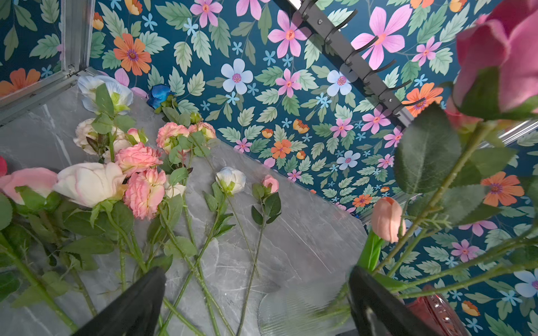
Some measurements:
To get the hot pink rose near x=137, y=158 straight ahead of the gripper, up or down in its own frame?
down
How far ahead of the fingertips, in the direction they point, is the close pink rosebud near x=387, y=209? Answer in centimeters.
9.8 cm
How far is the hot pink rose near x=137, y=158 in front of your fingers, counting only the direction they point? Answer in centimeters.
21.0 cm
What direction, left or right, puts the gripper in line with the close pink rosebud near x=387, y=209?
right
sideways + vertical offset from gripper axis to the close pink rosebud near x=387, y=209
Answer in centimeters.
13.6 cm right, then 3.8 cm down
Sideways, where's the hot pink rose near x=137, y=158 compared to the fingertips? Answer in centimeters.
19.4 cm left
